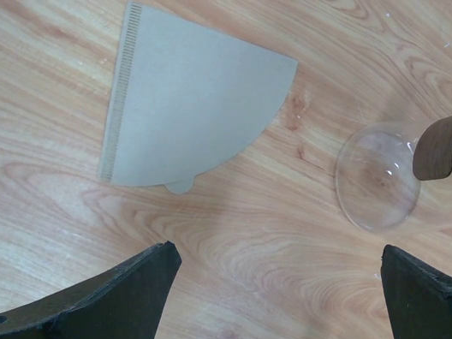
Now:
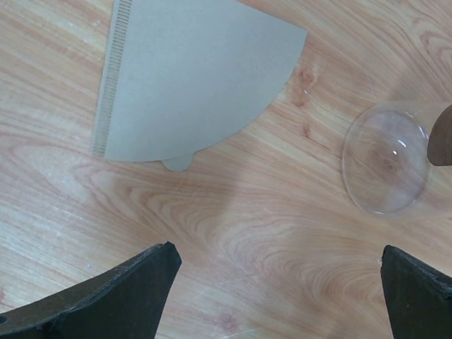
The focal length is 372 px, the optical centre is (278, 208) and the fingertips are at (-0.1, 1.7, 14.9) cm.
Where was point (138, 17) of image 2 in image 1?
[142, 54]
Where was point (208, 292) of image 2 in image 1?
[210, 309]
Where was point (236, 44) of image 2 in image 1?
[232, 75]
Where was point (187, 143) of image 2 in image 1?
[188, 167]
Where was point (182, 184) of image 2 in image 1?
[184, 206]
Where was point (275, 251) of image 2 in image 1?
[274, 268]
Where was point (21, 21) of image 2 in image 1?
[36, 62]
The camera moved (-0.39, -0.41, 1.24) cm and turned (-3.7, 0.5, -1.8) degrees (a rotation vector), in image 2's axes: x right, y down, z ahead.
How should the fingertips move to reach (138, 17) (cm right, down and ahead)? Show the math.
In image 1: (142, 54)
Lens distortion: small
Without the rotation = (142, 54) rotated by (3.7, -0.5, 1.8) degrees = (140, 20)
Parallax in y = 20 − 17 = 3 px, too small to triangulate
Depth ≈ 21.2 cm
Right of the camera ≈ -8.0 cm
Down from the camera ≈ -11.1 cm
From the fingertips = (right, down, depth) − fingertips = (-8.0, -11.1, 21.2) − (-0.1, 1.7, 14.9) = (-7.9, -12.8, 6.3) cm
Between the fingers? no
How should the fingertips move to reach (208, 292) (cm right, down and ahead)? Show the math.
In image 1: (210, 309)
Lens distortion: small
Without the rotation = (210, 309) rotated by (3.7, -0.5, 1.8) degrees = (205, 282)
Parallax in y = 282 − 292 = -10 px
Pixels from centre = 282 − 208 = 74 px
Depth = (focal length × move down − pixels from centre × move ahead) ÷ parallax = (372 × (-0.41) − 74 × 1.24) ÷ (-10) = (-152.52 − 91.76) ÷ (-10) = -244.28 ÷ (-10) = 24.4 cm
Right of the camera = (x − centre x) × depth ÷ focal length = (208 − 278) × 24.4 ÷ 372 = -4.6 cm
Down from the camera = (y − centre y) × depth ÷ focal length = (292 − 208) × 24.4 ÷ 372 = 5.5 cm
From the fingertips = (right, down, depth) − fingertips = (-4.6, 5.5, 24.4) − (-0.1, 1.7, 14.9) = (-4.5, 3.8, 9.5) cm
Between the fingers? no
